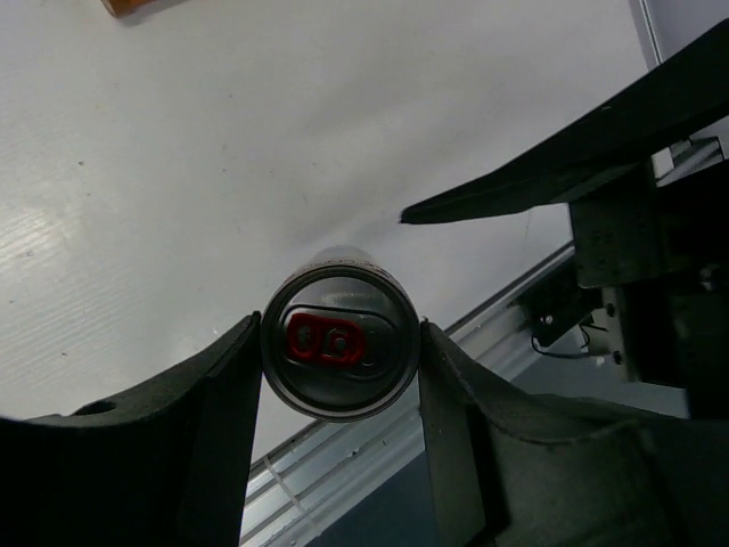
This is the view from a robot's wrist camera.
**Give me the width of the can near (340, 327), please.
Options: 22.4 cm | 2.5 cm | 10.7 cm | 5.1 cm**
5.1 cm

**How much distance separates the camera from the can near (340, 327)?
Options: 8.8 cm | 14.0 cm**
14.0 cm

